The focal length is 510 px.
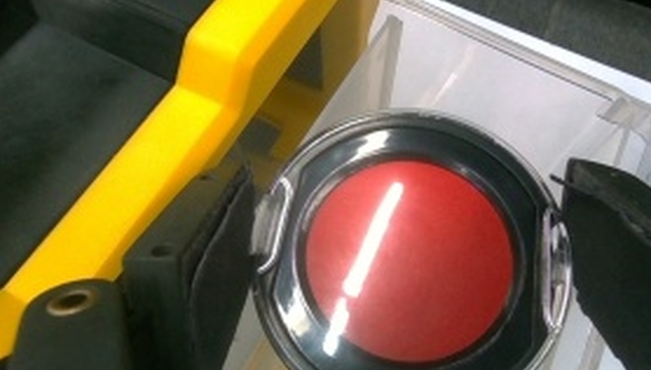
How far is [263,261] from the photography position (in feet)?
0.275

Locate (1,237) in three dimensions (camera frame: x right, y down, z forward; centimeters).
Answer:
(-6.0, 1.0, 9.8)

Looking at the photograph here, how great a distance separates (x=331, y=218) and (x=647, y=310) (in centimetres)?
4.9

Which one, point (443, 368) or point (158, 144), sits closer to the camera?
point (443, 368)

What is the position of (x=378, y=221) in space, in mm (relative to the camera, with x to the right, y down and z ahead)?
(9, 6, 85)

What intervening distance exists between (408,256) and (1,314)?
0.224 feet

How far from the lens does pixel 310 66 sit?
195mm

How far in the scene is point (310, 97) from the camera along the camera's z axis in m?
0.210

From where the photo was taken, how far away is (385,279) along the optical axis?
82 millimetres

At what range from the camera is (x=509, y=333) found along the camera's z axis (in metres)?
0.080

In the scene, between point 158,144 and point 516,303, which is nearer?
point 516,303

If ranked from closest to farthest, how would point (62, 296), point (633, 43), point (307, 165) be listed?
1. point (62, 296)
2. point (307, 165)
3. point (633, 43)

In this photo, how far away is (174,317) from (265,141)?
148 millimetres

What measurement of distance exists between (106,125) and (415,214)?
6.7cm

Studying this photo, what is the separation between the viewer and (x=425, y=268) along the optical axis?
8.2 cm

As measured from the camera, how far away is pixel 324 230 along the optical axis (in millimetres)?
85

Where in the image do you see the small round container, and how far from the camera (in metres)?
(408,263), 0.083 metres

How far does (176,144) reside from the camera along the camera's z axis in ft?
0.344
